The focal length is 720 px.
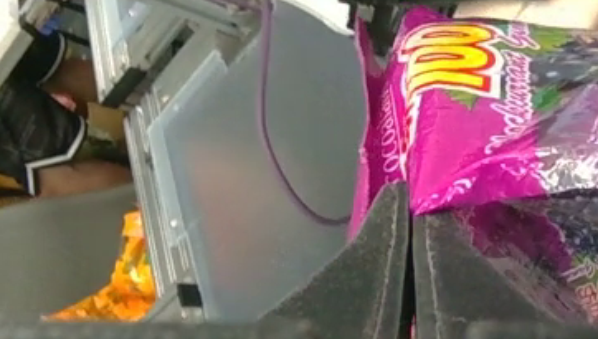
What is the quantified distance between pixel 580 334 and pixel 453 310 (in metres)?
0.051

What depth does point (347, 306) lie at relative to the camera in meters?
0.085

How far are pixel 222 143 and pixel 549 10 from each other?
64.7 centimetres

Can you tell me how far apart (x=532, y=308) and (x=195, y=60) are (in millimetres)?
963

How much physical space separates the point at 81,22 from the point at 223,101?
0.641 meters

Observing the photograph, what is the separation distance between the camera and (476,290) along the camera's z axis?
8.7 centimetres

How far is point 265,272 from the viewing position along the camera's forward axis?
815 millimetres

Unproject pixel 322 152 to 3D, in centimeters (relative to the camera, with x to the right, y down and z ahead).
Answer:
(2.8, -1.8, 77.4)

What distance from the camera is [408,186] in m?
0.133

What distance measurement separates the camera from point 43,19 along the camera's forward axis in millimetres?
1374

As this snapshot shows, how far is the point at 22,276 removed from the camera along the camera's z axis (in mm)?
1464

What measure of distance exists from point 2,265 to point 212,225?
28.58 inches

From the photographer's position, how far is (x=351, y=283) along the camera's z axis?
9.2 centimetres

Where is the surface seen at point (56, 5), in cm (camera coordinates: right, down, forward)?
(-43.3, -30.0, 137.0)

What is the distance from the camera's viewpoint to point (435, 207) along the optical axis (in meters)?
0.122

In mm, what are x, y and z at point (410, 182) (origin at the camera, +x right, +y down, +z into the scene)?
(21, 2, 132)

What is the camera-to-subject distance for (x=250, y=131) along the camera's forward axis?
0.883 meters

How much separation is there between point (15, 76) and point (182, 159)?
2.679 ft
